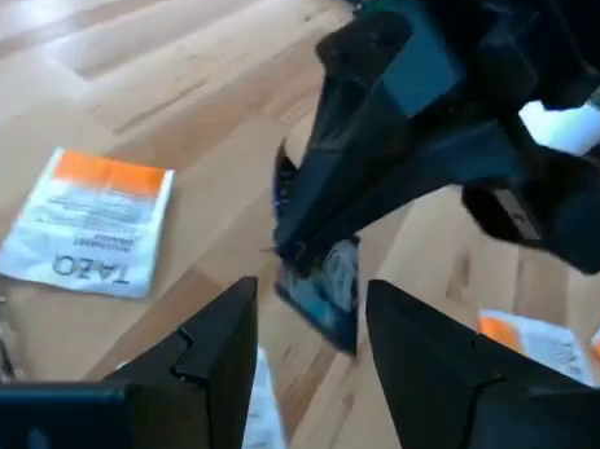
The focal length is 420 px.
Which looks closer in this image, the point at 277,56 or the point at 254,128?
the point at 254,128

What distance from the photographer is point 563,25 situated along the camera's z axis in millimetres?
127

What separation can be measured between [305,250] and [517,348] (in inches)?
7.58

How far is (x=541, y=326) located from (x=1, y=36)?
397 mm

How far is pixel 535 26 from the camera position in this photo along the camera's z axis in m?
0.128

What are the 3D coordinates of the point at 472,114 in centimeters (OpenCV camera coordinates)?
(5.5, -3.5, 13.6)

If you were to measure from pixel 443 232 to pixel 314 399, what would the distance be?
0.163 metres

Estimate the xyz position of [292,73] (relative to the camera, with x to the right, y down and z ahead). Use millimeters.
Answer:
(-7, -128, 356)

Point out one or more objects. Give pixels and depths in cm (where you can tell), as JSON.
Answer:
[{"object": "dark sachet", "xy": [322, 282]}, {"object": "orange-and-white sachet", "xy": [88, 224], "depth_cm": 20.2}]

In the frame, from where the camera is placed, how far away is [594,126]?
0.366m

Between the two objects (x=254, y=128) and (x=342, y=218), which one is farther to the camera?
(x=254, y=128)

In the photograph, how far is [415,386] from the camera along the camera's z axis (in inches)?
3.11

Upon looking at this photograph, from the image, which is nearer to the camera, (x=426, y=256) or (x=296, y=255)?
(x=296, y=255)

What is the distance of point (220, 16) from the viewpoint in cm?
36.9

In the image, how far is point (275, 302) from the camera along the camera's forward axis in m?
0.222

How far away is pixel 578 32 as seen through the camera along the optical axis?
0.126 metres

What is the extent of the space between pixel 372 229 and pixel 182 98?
0.158m

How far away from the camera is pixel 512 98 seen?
136 mm
